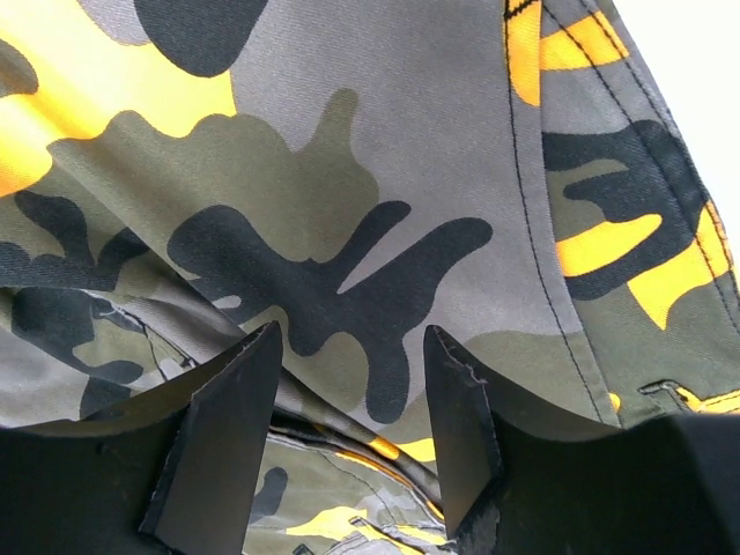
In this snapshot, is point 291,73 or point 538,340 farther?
point 538,340

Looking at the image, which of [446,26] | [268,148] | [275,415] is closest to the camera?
[446,26]

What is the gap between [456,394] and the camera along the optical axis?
3.63 inches

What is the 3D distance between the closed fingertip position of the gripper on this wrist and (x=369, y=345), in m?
0.032

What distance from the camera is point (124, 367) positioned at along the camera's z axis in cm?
19.1

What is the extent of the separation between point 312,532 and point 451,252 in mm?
218

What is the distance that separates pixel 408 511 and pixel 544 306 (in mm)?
143

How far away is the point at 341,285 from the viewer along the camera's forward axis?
0.564ft

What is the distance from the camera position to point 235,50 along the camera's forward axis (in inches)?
5.23

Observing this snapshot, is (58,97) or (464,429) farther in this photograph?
(58,97)

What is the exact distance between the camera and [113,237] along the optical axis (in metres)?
0.160

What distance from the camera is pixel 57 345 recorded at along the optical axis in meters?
0.185

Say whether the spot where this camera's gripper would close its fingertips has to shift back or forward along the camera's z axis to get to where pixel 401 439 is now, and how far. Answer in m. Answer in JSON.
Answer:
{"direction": "forward", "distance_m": 0.047}

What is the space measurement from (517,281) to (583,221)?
0.029 metres

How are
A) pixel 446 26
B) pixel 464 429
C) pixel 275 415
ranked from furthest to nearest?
pixel 275 415 > pixel 446 26 > pixel 464 429

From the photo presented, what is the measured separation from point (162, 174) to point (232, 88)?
41 mm

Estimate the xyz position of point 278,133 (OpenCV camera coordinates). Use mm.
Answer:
(-30, -48, 145)

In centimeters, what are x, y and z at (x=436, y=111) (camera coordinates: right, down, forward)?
(2.0, -5.1, 13.5)

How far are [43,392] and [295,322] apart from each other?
14.0 centimetres

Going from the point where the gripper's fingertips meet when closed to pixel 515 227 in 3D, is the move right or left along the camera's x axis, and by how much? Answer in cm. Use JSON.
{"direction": "right", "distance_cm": 5.3}

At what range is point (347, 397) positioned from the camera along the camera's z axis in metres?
0.186

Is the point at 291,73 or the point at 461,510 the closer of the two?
the point at 461,510

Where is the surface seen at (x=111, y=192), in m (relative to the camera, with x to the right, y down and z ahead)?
(-0.086, -0.030, 0.148)

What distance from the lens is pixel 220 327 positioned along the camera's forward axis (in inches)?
6.86

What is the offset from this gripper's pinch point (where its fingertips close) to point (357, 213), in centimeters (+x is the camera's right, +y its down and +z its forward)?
(0.2, -4.1, 0.8)

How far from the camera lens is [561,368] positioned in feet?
0.578

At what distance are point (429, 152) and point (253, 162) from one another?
2.30 inches
